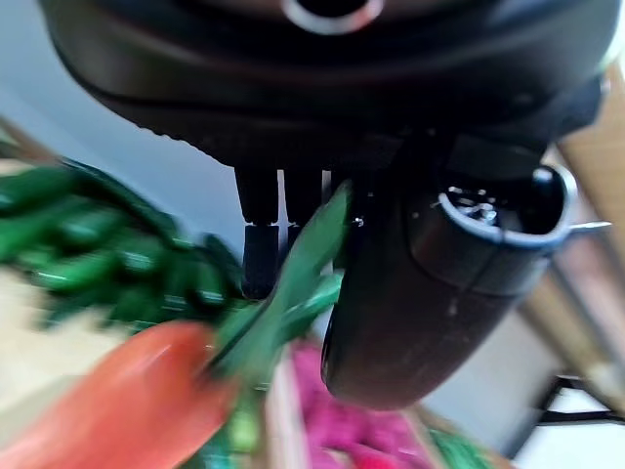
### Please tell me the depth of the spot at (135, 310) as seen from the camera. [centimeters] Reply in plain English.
I'd estimate 33.3 cm.

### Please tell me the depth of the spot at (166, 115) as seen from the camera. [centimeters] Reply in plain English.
I'd estimate 5.4 cm.

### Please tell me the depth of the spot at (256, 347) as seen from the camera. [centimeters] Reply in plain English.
I'd estimate 10.0 cm.

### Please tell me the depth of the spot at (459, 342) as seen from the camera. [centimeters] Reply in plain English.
I'd estimate 6.6 cm.

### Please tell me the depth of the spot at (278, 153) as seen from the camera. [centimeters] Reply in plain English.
I'd estimate 6.9 cm.

